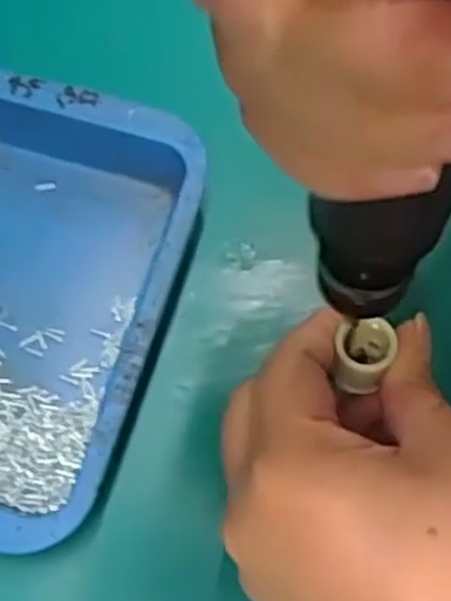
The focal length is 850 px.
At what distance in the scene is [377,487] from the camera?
20.5cm

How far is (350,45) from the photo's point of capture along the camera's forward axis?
127 millimetres

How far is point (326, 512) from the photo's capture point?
0.20 m

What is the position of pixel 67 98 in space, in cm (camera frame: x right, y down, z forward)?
(-5.5, -6.9, 30.9)

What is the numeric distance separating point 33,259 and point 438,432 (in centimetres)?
15.8

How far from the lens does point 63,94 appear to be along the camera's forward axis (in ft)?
1.01

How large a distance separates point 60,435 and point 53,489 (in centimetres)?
1.9

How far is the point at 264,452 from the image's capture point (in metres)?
0.21

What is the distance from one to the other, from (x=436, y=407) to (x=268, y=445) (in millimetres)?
57

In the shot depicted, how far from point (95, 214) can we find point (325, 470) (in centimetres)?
15.0

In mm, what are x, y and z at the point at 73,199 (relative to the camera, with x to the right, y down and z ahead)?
(-56, -36, 320)

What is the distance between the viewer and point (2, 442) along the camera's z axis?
275 millimetres

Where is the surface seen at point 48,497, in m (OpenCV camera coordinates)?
(-0.056, 0.063, 0.265)

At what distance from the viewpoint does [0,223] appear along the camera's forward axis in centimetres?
31.5

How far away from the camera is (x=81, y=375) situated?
0.29 m

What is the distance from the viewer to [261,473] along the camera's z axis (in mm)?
211
